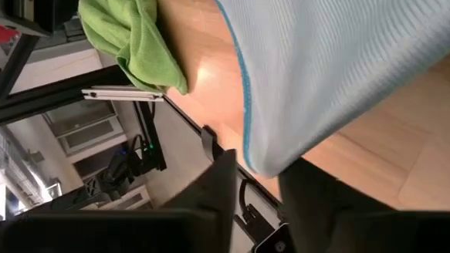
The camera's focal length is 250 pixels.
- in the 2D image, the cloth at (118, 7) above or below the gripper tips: above
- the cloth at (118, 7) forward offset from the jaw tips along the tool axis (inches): 10.5
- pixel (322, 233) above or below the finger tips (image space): below
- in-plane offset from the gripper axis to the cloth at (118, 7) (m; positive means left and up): [+0.164, +0.076]
